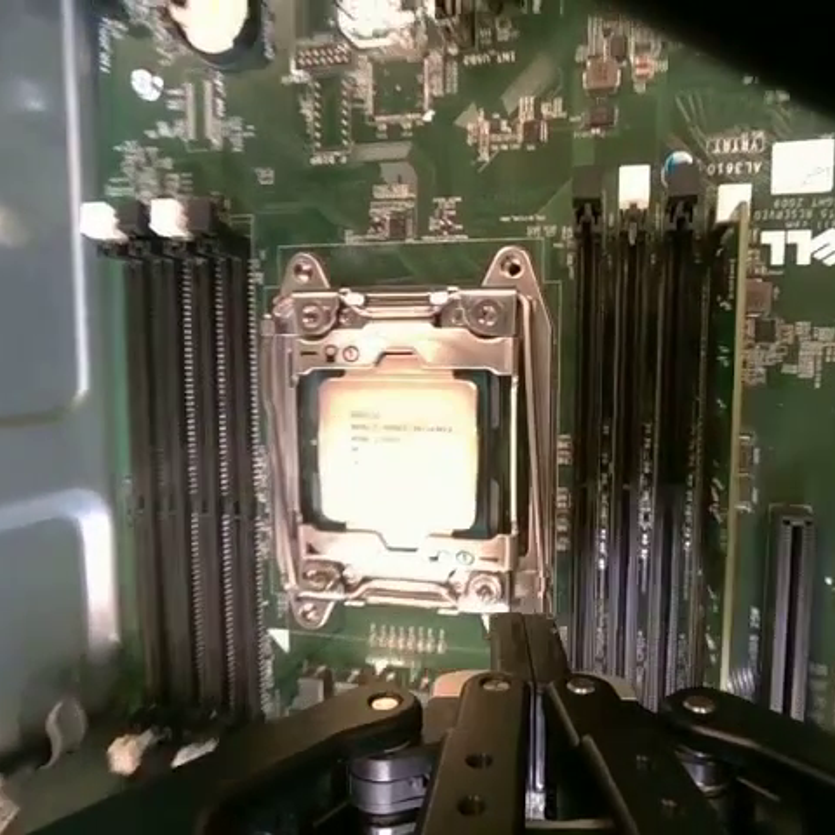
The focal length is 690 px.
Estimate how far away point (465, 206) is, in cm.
17.1
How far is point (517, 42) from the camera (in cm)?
16.5
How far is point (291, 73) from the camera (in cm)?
17.8
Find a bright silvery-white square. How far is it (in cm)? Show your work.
Pixel: (804, 166)
Opposite edges: (771, 166), (834, 166)
Span in pixels = 834 − 771 = 63 px
Real span ≈ 1.4 cm
Distance from the camera = focal length × real span ÷ span in pixels = 690 × 1.4 ÷ 63 = 15.3 cm
